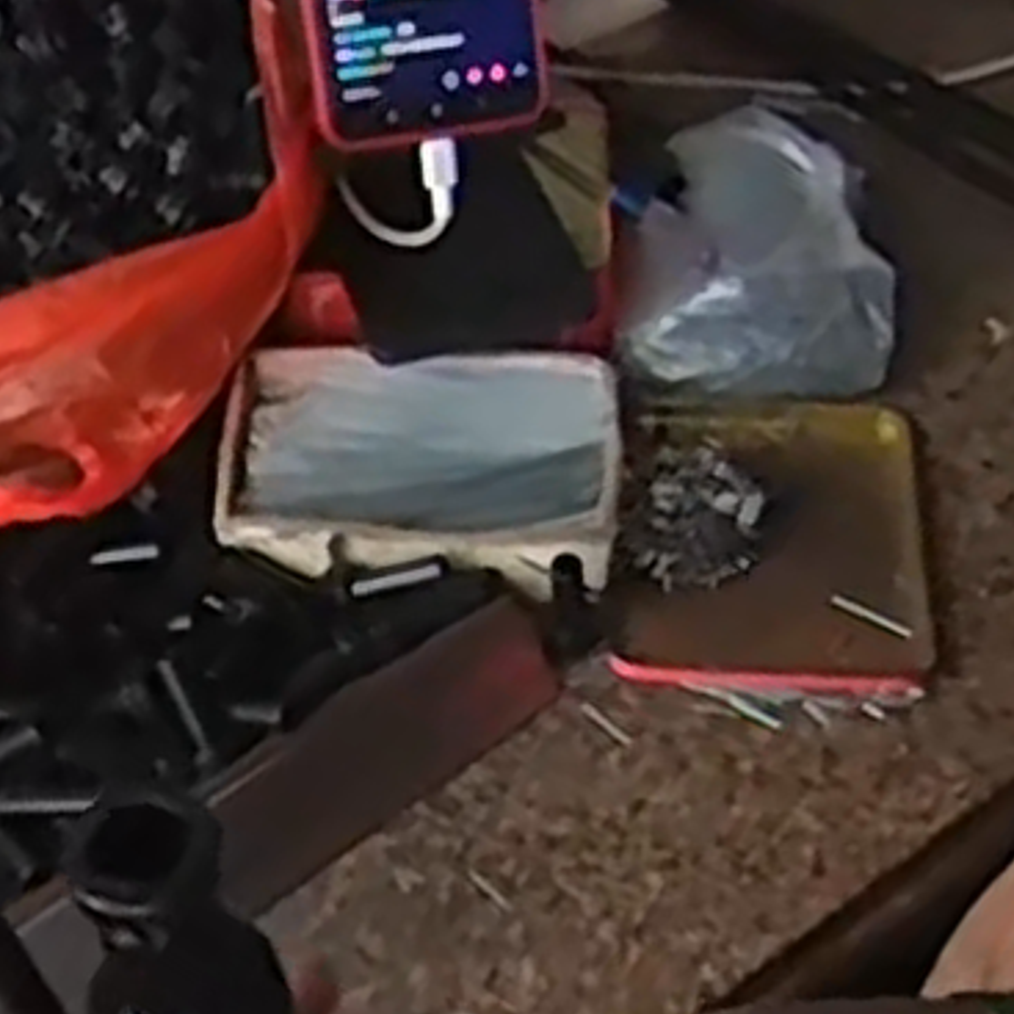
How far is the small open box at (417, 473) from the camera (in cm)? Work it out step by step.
Edge pixels: (217, 468), (622, 476)
Physical span: about 13.4 cm
Span in the image = sqrt((622 - 217)^2 + (476 - 468)^2) = 405 px
Focal length: about 1820 px
Depth = focal length * physical span / span in the image = 1820 * 13.4 / 405 = 60.2 cm
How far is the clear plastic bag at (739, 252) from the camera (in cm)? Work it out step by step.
Edge pixels: (756, 106), (756, 400)
Physical span: about 10.6 cm
Span in the image = 400 - 106 = 294 px
Depth = focal length * physical span / span in the image = 1820 * 10.6 / 294 = 65.6 cm
